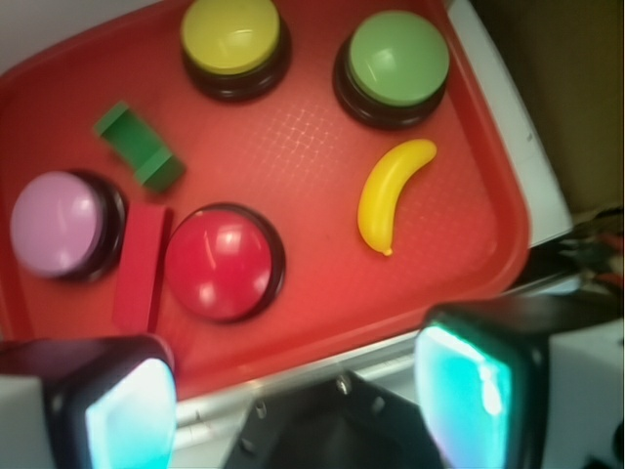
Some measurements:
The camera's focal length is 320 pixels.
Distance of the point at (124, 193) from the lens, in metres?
around 0.245 metres
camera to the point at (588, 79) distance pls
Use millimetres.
around 203 millimetres
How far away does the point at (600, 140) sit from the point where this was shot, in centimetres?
around 21.1 centimetres
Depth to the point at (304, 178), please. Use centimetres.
around 24.4 centimetres
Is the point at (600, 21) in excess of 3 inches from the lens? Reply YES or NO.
YES
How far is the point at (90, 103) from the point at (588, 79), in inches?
around 15.0 inches
